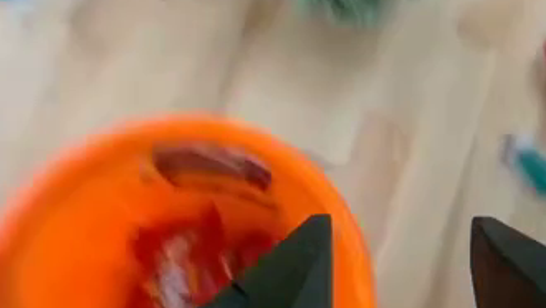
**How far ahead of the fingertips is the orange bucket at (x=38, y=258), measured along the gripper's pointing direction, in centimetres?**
11

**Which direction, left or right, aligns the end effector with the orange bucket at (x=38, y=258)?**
left

